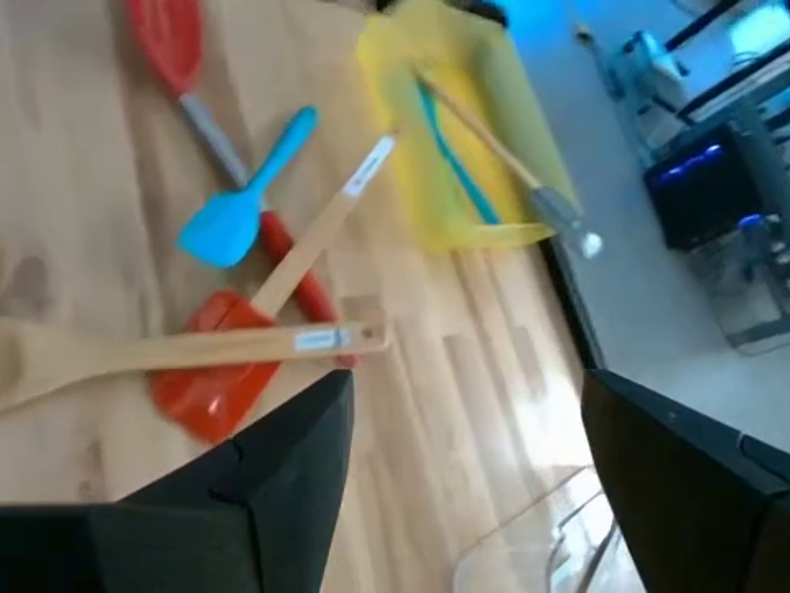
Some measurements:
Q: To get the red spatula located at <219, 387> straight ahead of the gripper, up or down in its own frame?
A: Down
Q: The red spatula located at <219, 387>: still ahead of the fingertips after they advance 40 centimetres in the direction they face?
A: Nope
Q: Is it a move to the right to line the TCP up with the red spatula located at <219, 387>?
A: Nope
